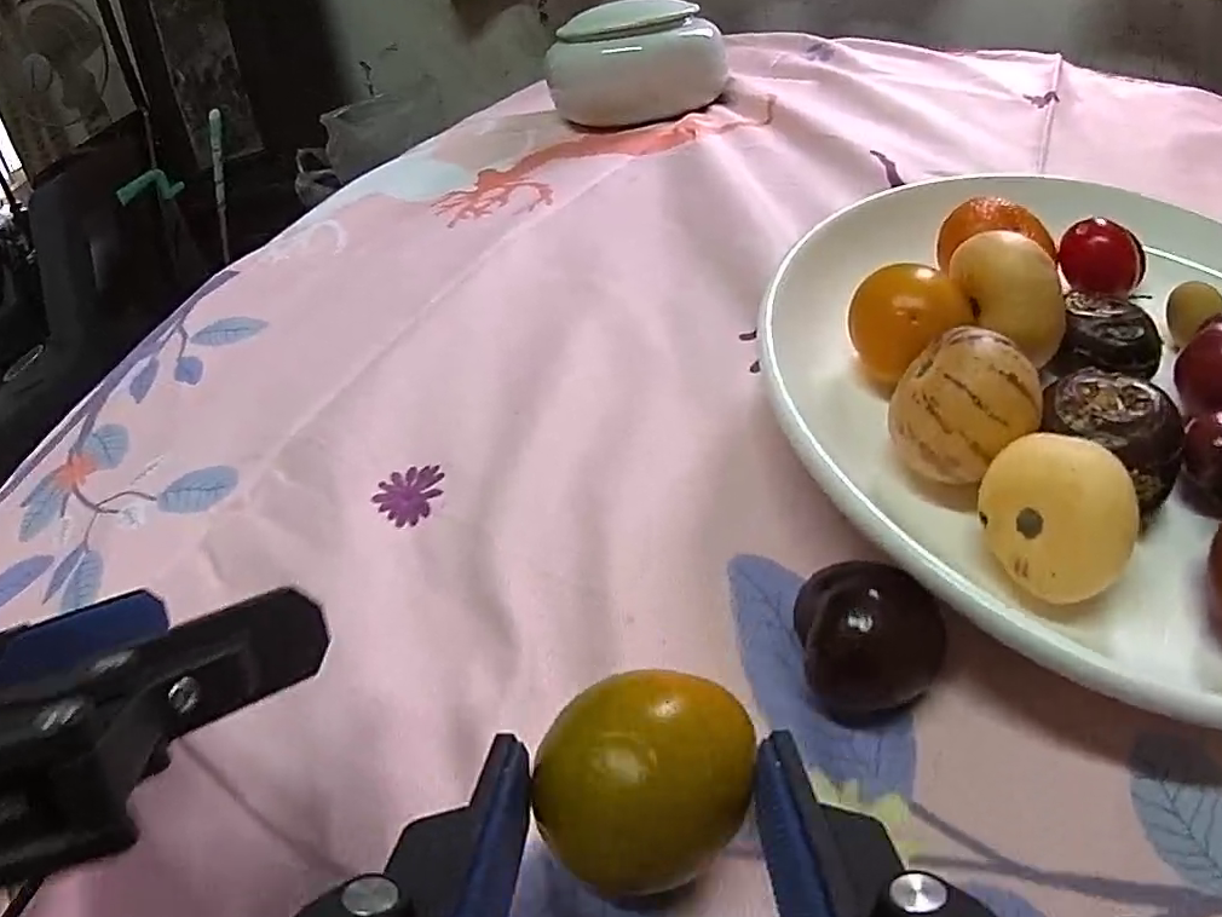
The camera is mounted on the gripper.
Input: In a Cartesian frame with y pointing up over the image, would subtracting the y of the greenish-yellow fruit at (646, 782) from the y of the dark purple fruit at (870, 642) give a negative or positive number?
A) negative B) positive
Output: B
Input: If a depth image from this camera shows near things brighter, would the lidded pale ceramic jar appear darker than the greenish-yellow fruit at (646, 782)?
A) yes B) no
Output: A
Input: With y measured downward from the top of the image, whose center has the lower y number, the lidded pale ceramic jar or the greenish-yellow fruit at (646, 782)?
A) the lidded pale ceramic jar B) the greenish-yellow fruit
Output: A
Input: If a sheet were pulled sideways across the picture so it covered the dark purple fruit at (870, 642) before the greenish-yellow fruit at (646, 782), which side would it come from, left or right?
A) left B) right
Output: B
Input: Suppose a radar at the camera lens pinged once. Would the echo off the lidded pale ceramic jar arrive before the echo off the dark purple fruit at (870, 642)?
A) no B) yes
Output: A
Input: If the dark purple fruit at (870, 642) were pushed directly away from the centre of the photo, which way would it move in the image, left or right?
A) right B) left
Output: A
